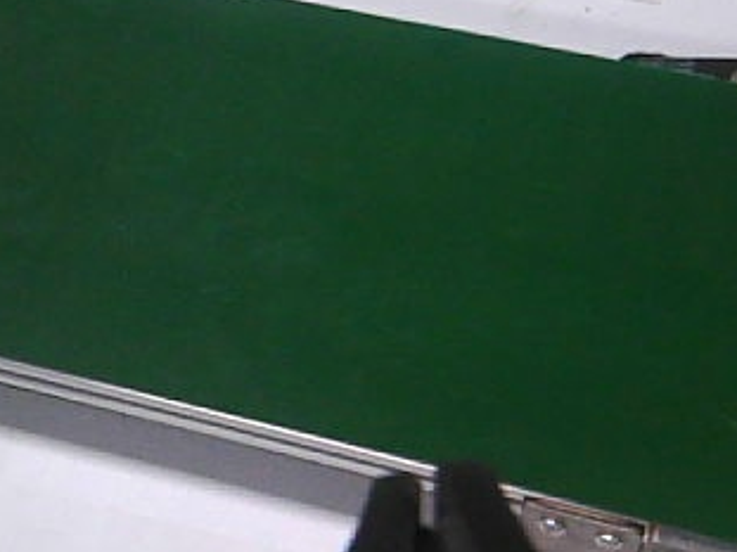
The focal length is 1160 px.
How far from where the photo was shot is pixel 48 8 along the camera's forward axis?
15.96 inches

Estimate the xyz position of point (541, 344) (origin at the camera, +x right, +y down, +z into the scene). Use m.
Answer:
(0.050, 0.020, 0.334)

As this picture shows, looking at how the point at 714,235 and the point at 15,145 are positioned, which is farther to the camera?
the point at 15,145

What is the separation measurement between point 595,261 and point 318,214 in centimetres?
8.6

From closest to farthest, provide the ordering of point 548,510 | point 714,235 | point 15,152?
point 548,510, point 714,235, point 15,152

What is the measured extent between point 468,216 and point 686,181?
68 millimetres

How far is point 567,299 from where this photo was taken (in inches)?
13.35

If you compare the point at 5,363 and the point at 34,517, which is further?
the point at 34,517

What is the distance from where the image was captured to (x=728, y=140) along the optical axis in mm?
359

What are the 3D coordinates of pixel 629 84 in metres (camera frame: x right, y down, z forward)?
(0.084, -0.062, 0.371)

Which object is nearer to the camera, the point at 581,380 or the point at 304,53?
the point at 581,380

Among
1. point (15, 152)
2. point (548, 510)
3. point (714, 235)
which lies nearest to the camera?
point (548, 510)

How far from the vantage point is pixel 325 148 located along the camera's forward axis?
0.370m

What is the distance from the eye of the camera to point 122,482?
1.310 feet

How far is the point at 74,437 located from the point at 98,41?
13.5 centimetres

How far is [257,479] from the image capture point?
39.5cm

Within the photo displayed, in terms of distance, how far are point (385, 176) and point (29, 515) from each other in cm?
16.4

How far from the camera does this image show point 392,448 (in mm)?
323

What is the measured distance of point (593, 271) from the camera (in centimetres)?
34.3

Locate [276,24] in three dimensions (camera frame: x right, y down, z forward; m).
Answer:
(-0.031, -0.085, 0.394)

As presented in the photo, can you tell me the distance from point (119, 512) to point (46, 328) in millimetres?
79

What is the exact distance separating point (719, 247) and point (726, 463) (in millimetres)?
67

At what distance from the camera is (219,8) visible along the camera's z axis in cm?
39.9
